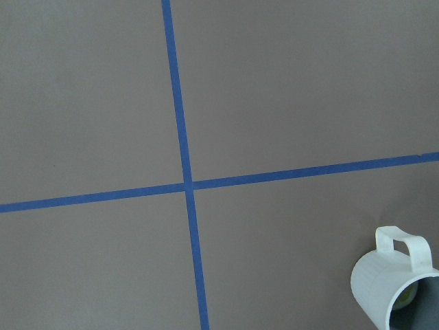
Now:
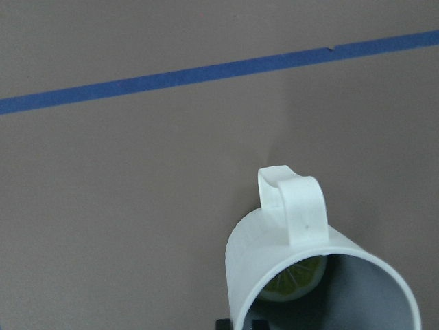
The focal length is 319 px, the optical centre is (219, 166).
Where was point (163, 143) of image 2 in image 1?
[315, 207]
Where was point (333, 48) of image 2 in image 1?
[420, 155]
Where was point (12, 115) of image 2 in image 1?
[228, 186]
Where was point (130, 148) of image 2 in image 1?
[295, 209]
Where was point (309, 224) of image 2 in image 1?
[422, 261]
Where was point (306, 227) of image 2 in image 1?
[421, 262]
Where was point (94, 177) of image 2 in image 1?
[272, 225]
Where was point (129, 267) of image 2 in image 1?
[288, 282]
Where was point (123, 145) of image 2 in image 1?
[291, 207]
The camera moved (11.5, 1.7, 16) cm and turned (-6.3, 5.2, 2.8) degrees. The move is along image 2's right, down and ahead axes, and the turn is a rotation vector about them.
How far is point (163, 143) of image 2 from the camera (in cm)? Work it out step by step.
Same point in image 1: (315, 207)
Lens distortion: small
Without the rotation = (315, 207) rotated by (6.3, -5.2, -2.8) degrees = (285, 167)
Shift in x = 285 − 163 = 122 px
Pixels from centre = 285 − 219 = 66 px
Depth = (focal length × move right − pixels from centre × move ahead) / shift = (319 × 11.5 − 66 × 16) / 122 = (3668.5 − 1056) / 122 = 2612.5 / 122 = 21.4 cm
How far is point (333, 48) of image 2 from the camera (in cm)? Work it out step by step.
Same point in image 1: (420, 155)
Lens distortion: small
Without the rotation = (420, 155) rotated by (6.3, -5.2, -2.8) degrees = (382, 112)
Shift in y = 112 − 48 = 64 px
Pixels from centre = 112 − 166 = -54 px
Depth = (focal length × move down − pixels from centre × move ahead) / shift = (319 × 1.7 − (-54) × 16) / 64 = (542.3 − (-864)) / 64 = 1406.3 / 64 = 22.0 cm
